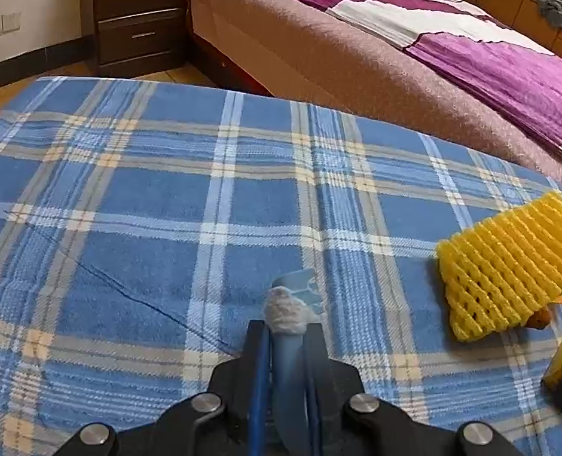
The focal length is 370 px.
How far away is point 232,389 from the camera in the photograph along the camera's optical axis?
0.080m

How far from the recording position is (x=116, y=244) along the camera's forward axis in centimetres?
15.6

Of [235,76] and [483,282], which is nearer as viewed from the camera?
[483,282]

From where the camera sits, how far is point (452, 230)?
0.205 metres

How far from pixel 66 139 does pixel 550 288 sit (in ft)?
0.913

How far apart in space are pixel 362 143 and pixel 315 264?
0.388 feet

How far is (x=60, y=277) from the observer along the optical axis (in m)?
0.138

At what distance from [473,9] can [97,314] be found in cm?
241.8

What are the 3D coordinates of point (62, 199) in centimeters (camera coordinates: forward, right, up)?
(16.7, -11.3, 1.5)

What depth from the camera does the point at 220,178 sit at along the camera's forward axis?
19.8cm

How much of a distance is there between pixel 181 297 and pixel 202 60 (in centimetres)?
147.4

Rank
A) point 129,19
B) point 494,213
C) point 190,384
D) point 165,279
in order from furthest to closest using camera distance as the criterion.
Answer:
point 129,19
point 494,213
point 165,279
point 190,384

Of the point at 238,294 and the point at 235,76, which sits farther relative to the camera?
the point at 235,76

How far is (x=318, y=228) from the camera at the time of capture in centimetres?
18.7

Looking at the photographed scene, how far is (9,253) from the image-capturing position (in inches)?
5.46

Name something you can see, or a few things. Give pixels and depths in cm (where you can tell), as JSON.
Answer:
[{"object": "thin blue plastic scrap", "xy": [289, 381], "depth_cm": 9.8}, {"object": "blue plaid tablecloth", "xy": [86, 214], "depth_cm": 16.4}, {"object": "bed", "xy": [445, 40], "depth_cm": 74.9}, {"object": "net", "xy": [516, 256]}, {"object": "dark nightstand", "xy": [140, 11], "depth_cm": 119.3}]

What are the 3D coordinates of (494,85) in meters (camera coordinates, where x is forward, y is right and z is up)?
(0.653, 0.457, 0.311)

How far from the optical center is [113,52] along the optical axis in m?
1.246
